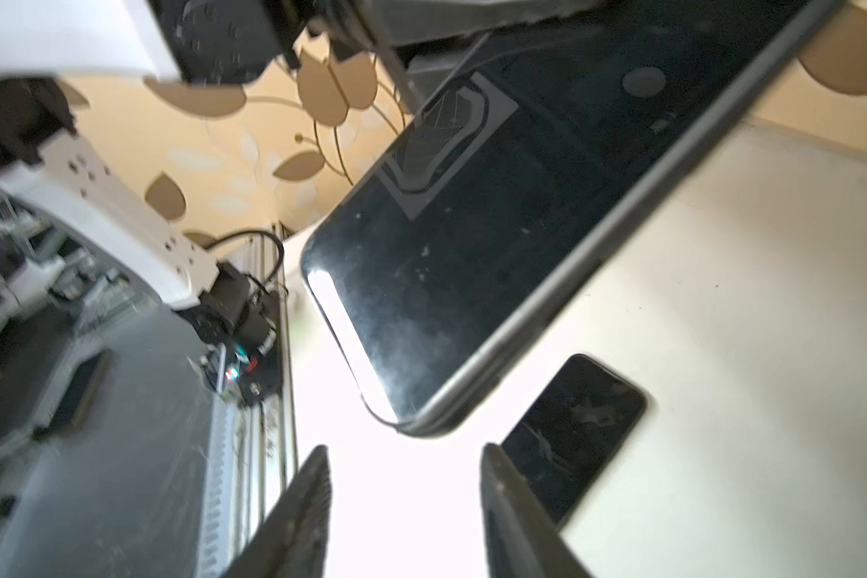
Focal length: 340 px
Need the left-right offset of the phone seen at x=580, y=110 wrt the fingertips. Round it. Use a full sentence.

The side-to-side move that centers the gripper on the phone seen at x=580, y=110 is 4 centimetres to the right.

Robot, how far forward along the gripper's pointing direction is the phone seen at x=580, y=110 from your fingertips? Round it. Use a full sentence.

Along the gripper's pointing direction, the phone seen at x=580, y=110 lies ahead of the fingertips by 3 centimetres.

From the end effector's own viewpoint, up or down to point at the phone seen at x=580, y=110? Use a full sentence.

For pointing at the phone seen at x=580, y=110, the required shift in the wrist image is up.

